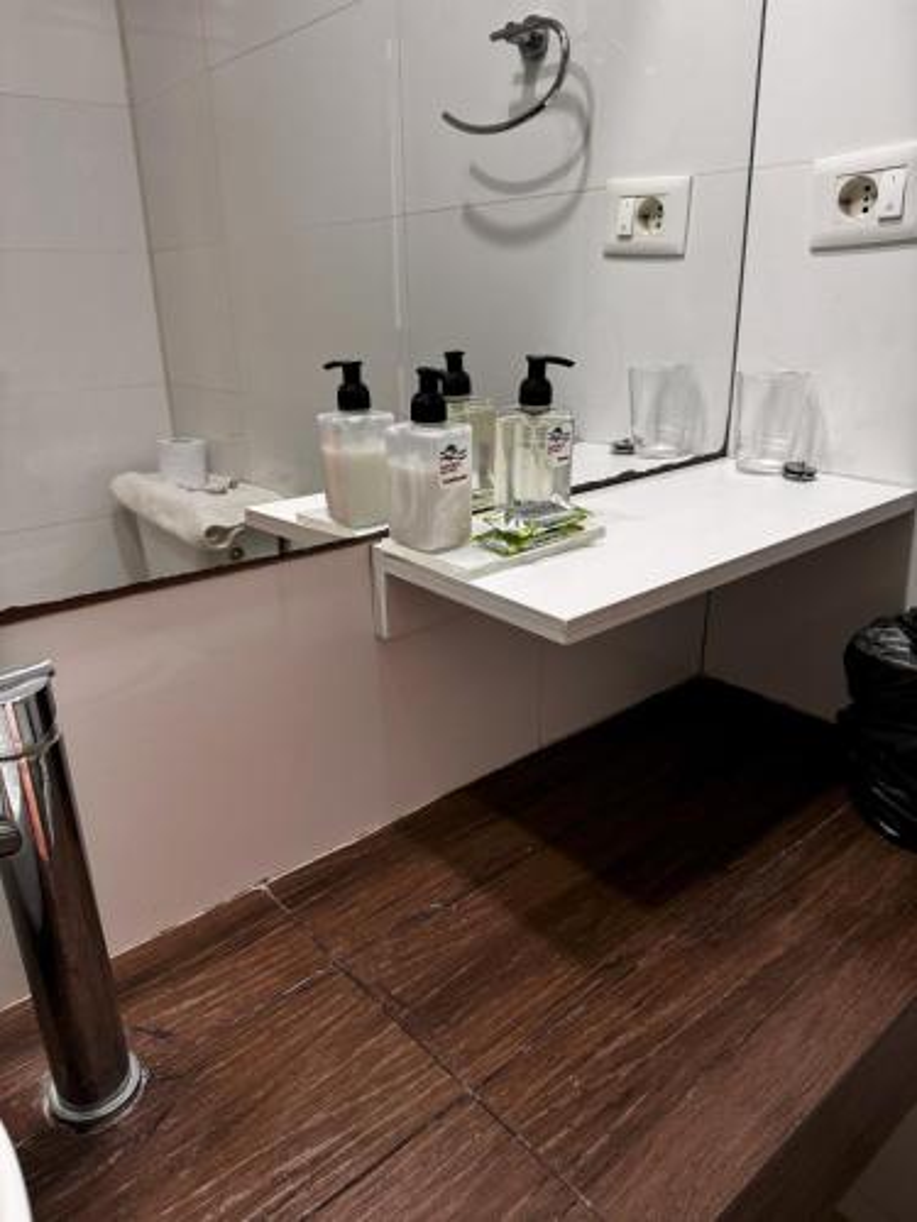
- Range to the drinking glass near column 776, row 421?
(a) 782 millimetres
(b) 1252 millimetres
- b
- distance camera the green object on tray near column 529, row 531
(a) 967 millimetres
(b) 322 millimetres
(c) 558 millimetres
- a
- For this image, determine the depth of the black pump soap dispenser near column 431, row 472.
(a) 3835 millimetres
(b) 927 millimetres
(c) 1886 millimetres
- b
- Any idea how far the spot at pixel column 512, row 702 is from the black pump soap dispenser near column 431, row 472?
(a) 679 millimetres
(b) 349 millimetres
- b
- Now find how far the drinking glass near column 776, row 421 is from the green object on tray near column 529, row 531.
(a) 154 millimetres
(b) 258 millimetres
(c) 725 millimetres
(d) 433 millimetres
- d
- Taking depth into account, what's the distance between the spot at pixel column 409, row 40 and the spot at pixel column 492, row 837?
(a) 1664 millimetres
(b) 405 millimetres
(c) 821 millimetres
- c
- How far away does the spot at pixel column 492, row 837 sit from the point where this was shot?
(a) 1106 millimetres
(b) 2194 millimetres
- a
